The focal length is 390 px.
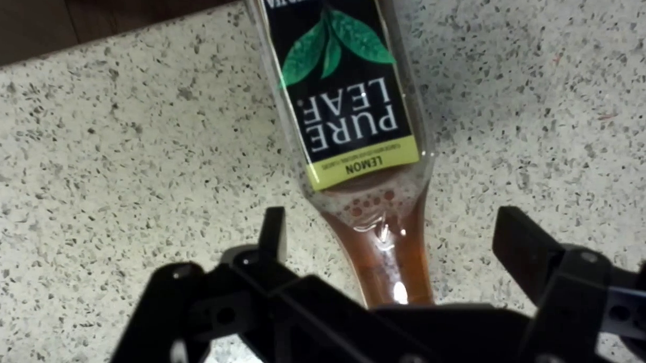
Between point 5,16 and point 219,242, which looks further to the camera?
point 5,16

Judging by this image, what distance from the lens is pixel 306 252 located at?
0.228 m

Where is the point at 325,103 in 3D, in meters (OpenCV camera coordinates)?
(0.001, -0.033, 0.163)

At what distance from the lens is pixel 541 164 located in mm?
236

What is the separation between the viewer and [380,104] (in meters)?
0.164

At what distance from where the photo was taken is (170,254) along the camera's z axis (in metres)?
0.223

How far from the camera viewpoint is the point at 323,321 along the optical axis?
0.083 metres

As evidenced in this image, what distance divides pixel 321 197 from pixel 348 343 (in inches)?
3.80

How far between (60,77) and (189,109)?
2.87 inches

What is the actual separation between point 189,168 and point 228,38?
7.8 cm

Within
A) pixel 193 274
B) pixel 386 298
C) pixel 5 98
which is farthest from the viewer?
pixel 5 98

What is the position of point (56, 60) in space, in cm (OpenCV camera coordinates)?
(-15.0, -6.8, 21.7)

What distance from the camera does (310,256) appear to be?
228 millimetres

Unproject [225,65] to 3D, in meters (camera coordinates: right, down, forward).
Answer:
(-0.056, -0.067, 0.223)

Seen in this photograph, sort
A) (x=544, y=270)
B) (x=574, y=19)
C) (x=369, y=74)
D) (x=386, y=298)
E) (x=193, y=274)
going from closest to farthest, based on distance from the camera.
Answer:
(x=193, y=274) < (x=544, y=270) < (x=369, y=74) < (x=386, y=298) < (x=574, y=19)

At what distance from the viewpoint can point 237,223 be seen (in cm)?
22.5

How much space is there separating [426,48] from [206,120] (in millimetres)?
135

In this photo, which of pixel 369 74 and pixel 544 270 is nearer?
pixel 544 270

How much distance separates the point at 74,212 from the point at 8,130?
0.191 feet

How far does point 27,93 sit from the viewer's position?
216 millimetres

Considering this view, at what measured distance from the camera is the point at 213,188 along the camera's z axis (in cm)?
22.4

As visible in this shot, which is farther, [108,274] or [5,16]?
[5,16]
